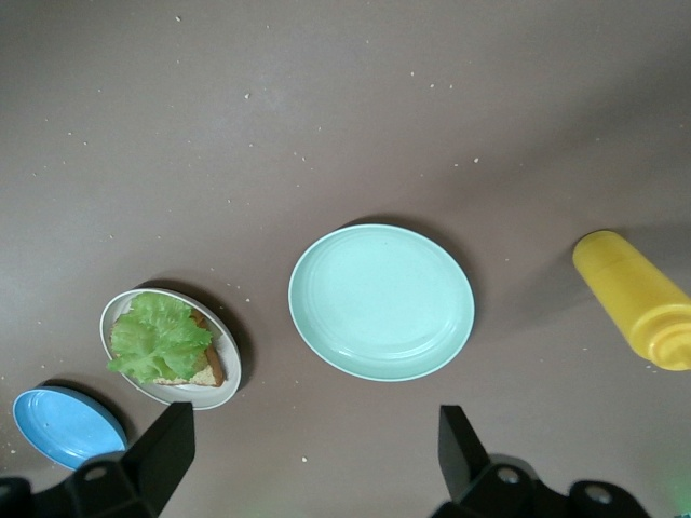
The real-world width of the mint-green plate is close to 20 centimetres.
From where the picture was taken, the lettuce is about 54 centimetres away.
